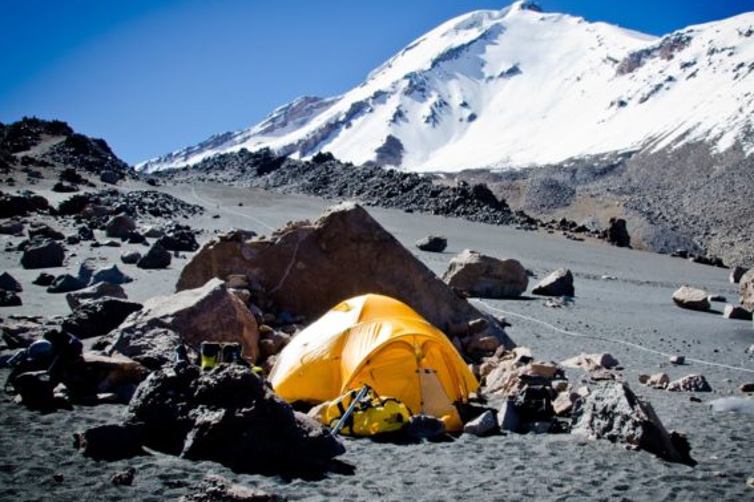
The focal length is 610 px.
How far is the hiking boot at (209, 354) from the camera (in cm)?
577.7
